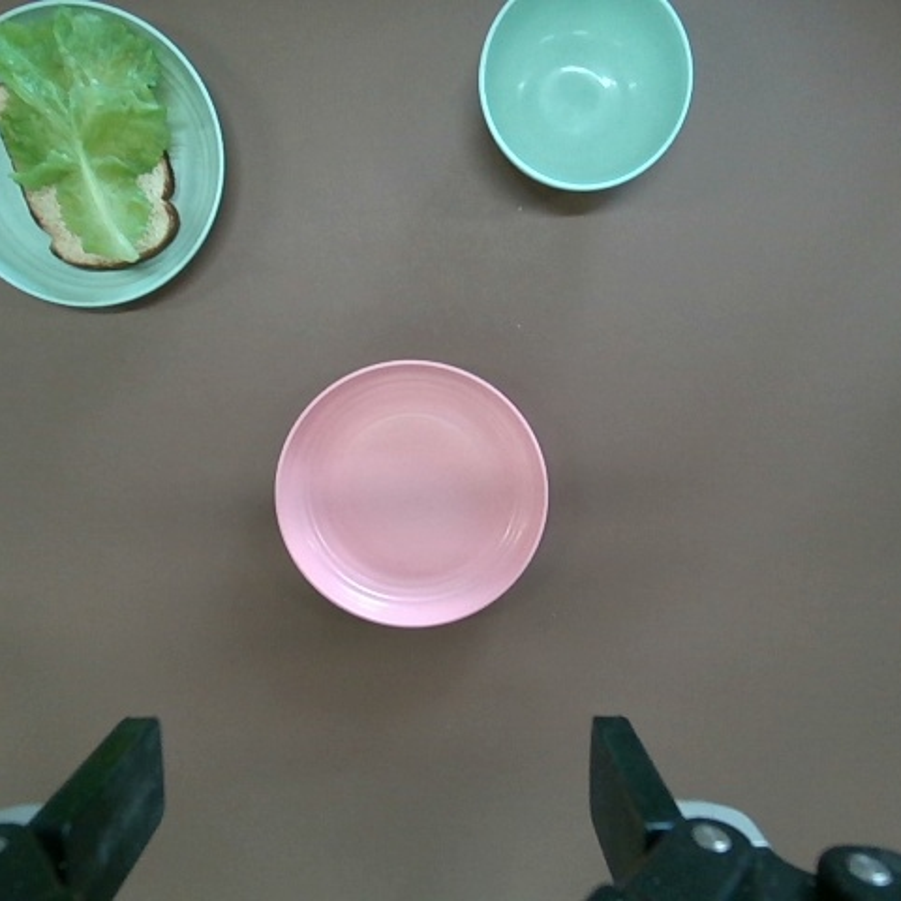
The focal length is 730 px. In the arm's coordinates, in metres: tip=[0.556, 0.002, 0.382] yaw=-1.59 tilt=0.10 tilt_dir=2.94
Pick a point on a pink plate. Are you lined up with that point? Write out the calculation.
Pink plate: pixel (412, 479)
Spot straight below the gripper: (420, 444)
Gap right in the image ≈ -0.007 m
Gap up in the image ≈ -0.026 m
Image right, in the arm's axes = (cos(yaw), sin(yaw)) = (cos(-1.59), sin(-1.59)) = (-0.019, -1.000)
Image up, in the arm's axes = (-sin(yaw), cos(yaw)) = (1.000, -0.019)
Move = gap right × image right + gap up × image up = -0.007 × (-0.019, -1.000) + (-0.026) × (1.000, -0.019) = (-0.026, 0.007) m
New position = tip + move = (0.556, 0.002) + (-0.026, 0.007) = (0.530, 0.009) m
Distance to move = √((-0.026)² + 0.007²) = 0.027 m
Lined up (within 0.02 m)? 0.027 ≥ 0.02, so no
